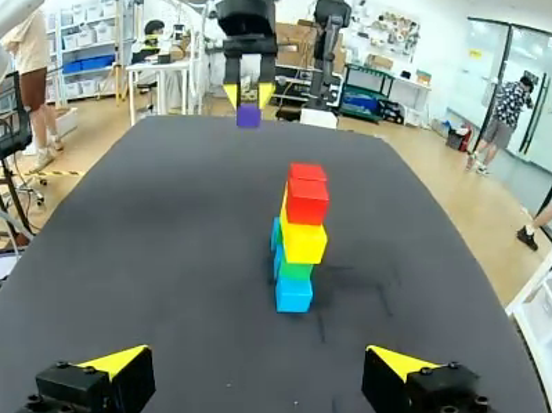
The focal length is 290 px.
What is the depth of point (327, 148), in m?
0.625
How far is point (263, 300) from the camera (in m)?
0.298
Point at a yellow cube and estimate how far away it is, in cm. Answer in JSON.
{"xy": [305, 241], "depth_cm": 24.9}
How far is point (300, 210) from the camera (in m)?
0.245
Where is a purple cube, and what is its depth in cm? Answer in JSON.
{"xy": [249, 113], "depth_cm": 37.0}
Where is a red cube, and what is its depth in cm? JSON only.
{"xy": [307, 202], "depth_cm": 24.1}
